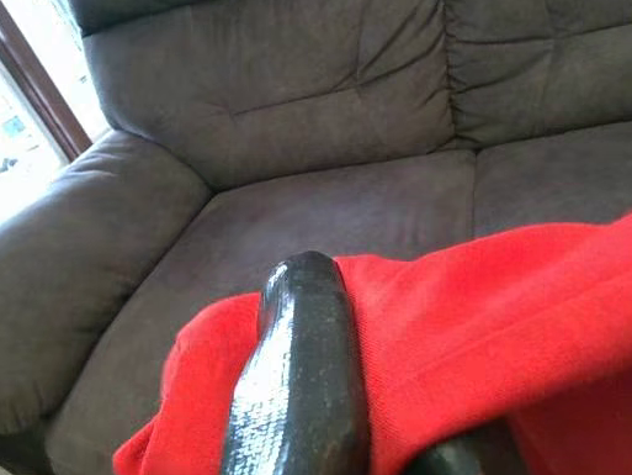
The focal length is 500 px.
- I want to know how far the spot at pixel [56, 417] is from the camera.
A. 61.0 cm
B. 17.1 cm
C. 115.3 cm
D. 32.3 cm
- A
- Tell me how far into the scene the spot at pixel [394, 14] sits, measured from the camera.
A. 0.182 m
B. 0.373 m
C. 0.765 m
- C
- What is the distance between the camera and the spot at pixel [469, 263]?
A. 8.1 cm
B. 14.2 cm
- A
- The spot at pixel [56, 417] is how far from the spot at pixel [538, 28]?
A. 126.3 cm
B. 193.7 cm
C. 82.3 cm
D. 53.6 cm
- C
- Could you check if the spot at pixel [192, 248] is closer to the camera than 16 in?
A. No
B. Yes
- A
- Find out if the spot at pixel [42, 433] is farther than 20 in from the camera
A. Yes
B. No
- A
